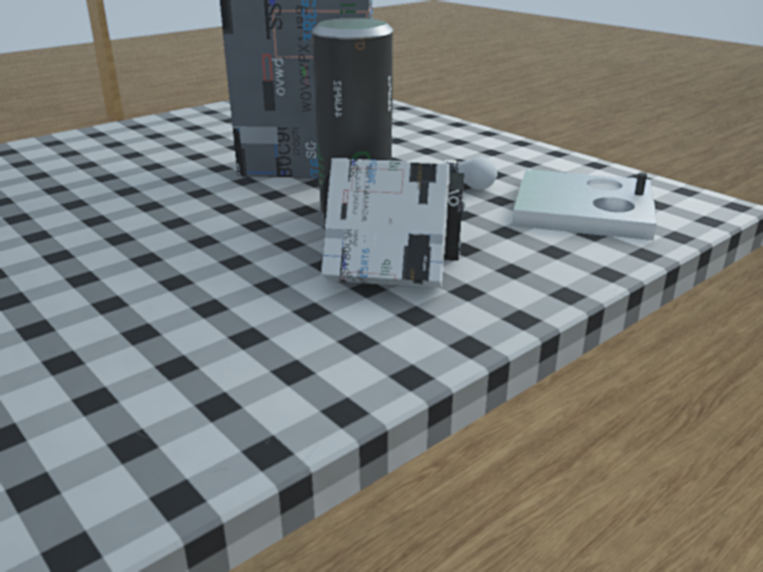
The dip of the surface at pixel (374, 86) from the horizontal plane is 90 deg.
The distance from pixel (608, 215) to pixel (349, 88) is 19.7 centimetres.
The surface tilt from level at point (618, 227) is 89 deg.
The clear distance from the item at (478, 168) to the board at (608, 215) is 2.0 centimetres.
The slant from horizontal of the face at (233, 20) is 90 deg.
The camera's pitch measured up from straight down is 62 deg.
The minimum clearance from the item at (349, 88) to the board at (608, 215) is 8.8 centimetres.
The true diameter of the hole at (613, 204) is 3.0 centimetres.
